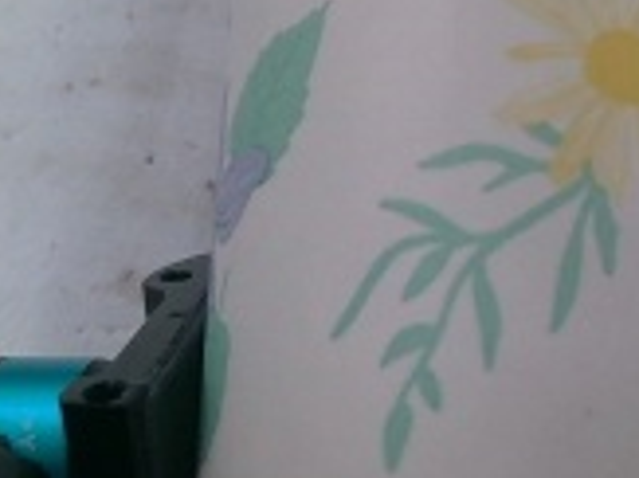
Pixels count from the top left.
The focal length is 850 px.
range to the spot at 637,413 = 6.5 centimeters
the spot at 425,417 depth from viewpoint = 6.7 centimeters
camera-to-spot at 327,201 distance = 7.5 centimeters
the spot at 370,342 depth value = 7.0 centimeters
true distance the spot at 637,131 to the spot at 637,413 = 2.4 centimeters
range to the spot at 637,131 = 7.0 centimeters
